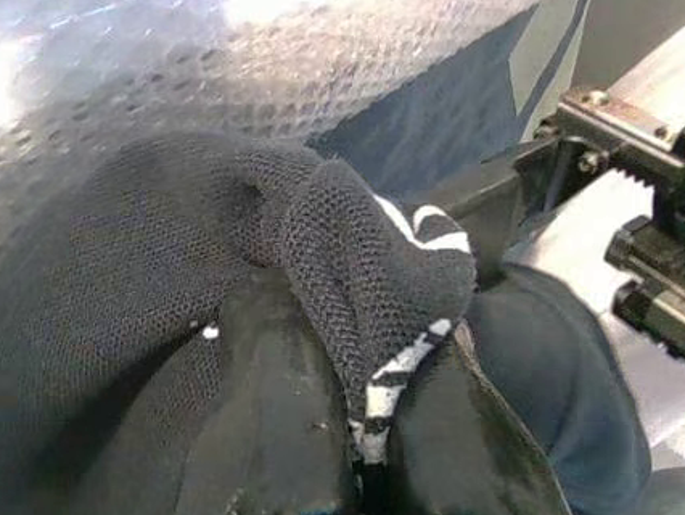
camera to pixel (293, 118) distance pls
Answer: 8.0 in
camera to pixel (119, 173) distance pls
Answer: 3.8 in
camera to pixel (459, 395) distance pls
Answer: 2.5 in
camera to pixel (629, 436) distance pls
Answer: 5.7 in
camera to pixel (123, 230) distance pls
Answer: 3.7 in
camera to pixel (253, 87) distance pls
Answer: 7.0 in
